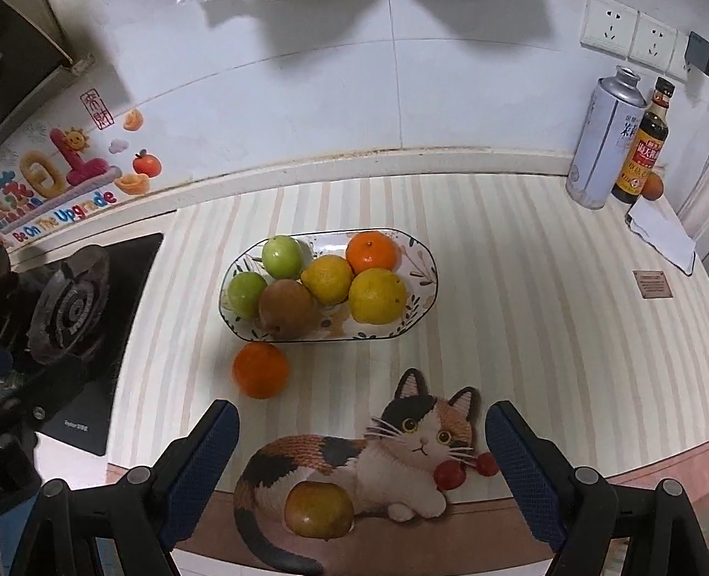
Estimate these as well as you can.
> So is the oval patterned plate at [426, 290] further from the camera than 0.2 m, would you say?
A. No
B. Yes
B. Yes
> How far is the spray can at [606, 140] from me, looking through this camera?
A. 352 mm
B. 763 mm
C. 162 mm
A. 352 mm
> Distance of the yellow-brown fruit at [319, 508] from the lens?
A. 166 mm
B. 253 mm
B. 253 mm
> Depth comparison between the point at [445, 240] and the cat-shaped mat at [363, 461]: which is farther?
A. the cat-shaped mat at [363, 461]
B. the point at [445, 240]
B. the point at [445, 240]
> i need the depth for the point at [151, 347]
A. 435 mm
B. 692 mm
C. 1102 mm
A. 435 mm
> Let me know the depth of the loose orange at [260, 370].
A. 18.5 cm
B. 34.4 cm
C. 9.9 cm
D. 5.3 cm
B. 34.4 cm
